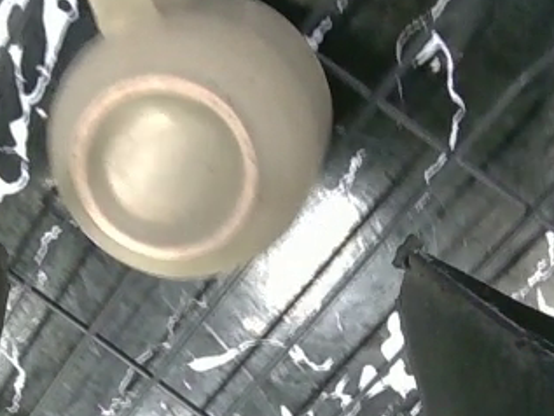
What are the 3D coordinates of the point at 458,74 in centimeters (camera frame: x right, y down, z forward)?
(5.2, -3.9, 20.1)

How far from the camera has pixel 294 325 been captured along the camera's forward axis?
9.29 inches

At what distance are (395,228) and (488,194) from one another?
0.029 meters

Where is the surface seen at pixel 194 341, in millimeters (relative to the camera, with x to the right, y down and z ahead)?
(-30, 48, 245)

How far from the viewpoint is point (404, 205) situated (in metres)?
0.216

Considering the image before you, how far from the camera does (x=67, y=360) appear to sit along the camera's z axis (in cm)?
25.8

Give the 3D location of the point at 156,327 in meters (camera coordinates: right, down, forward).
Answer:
(-0.044, 0.043, 0.246)

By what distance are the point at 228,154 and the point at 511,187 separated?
10.7cm

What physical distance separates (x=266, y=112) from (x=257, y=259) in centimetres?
9.9

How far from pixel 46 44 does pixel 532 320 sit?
0.575 feet

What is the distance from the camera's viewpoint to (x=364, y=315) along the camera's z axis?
230mm

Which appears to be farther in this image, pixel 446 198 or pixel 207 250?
pixel 446 198

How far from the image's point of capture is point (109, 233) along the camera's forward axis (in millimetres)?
147

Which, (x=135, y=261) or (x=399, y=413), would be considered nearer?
(x=135, y=261)

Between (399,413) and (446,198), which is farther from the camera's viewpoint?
(399,413)

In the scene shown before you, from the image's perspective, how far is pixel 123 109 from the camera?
137mm

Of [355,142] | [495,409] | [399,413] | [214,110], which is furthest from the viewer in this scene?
[399,413]

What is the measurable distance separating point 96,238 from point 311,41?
0.093 meters

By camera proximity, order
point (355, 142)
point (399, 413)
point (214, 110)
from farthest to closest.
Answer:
point (399, 413)
point (355, 142)
point (214, 110)

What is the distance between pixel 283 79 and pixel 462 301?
0.191 feet

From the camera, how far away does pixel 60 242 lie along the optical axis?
242 millimetres

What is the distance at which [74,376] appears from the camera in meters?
0.259

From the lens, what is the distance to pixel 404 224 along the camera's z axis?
0.218 metres
